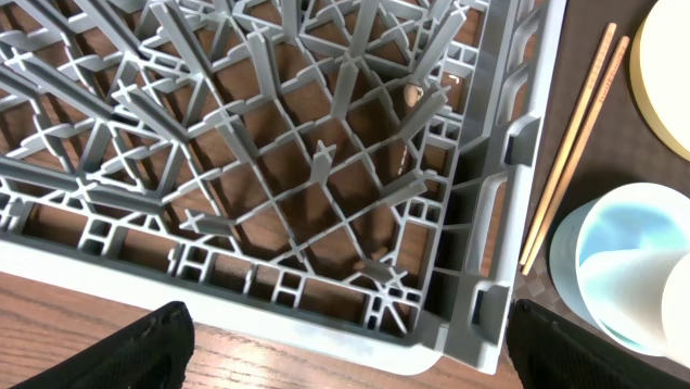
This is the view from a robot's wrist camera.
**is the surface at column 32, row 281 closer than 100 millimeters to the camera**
no

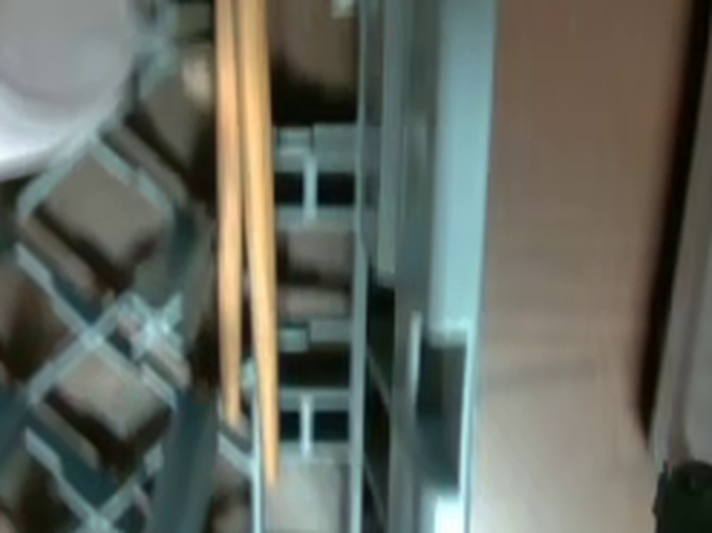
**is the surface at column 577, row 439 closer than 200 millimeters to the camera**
no

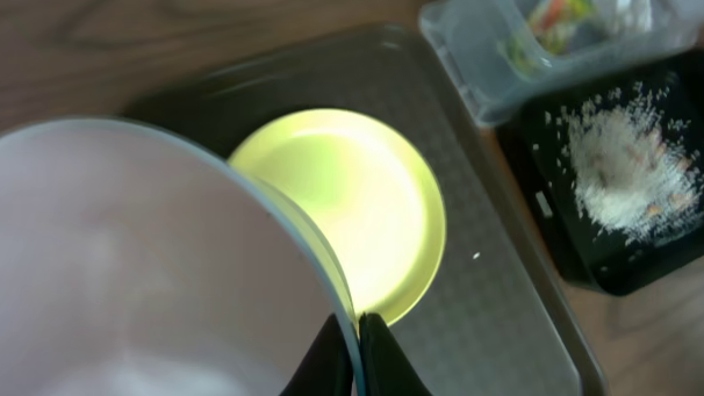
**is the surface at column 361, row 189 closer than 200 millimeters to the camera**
no

